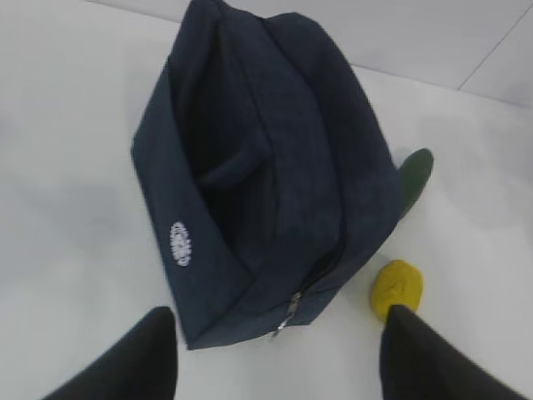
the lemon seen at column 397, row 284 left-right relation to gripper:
right
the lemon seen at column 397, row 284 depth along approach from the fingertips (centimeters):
30.7
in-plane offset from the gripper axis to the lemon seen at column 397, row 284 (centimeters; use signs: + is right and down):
(11.9, 15.7)
